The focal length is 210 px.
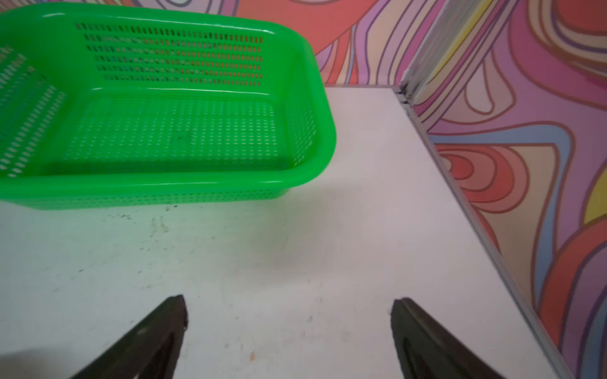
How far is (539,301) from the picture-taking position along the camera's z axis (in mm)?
289

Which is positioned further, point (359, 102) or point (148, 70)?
point (359, 102)

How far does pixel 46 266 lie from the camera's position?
22.0 centimetres

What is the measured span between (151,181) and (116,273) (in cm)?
12.0

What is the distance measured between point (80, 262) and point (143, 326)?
0.760 ft

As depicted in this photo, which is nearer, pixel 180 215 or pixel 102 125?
pixel 180 215

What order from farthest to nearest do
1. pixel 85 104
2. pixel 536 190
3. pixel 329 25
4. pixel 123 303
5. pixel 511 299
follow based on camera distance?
pixel 329 25, pixel 85 104, pixel 536 190, pixel 511 299, pixel 123 303

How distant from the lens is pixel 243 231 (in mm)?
262

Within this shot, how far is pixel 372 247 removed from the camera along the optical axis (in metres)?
0.271

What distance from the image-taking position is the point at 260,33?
30.8cm

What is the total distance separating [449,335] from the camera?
7.1 centimetres

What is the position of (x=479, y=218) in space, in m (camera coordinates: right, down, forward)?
(0.322, 0.048, 0.369)

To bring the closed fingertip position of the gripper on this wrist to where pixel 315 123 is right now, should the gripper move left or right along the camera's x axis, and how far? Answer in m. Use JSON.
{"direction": "right", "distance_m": 0.023}

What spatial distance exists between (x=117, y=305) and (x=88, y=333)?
0.028m

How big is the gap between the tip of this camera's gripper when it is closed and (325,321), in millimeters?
157

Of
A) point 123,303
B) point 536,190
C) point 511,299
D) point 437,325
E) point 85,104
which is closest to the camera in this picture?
point 437,325

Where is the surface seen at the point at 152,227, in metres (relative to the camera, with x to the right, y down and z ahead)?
(-0.166, 0.043, 0.251)

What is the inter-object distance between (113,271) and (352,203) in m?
0.290

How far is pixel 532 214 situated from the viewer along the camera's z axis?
0.296m

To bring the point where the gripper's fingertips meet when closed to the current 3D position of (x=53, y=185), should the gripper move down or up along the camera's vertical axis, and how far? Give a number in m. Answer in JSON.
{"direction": "up", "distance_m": 0.053}

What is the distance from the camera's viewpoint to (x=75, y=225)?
24.3cm

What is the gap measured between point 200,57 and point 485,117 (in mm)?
468

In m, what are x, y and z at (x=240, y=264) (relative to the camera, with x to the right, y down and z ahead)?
(-0.061, 0.080, 0.243)

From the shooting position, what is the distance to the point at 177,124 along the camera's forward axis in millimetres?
329

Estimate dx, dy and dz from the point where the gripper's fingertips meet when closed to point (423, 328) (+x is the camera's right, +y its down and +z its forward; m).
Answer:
(0.044, -0.005, -0.021)

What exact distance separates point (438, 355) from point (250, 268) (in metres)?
0.203

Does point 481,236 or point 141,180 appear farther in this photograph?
point 481,236
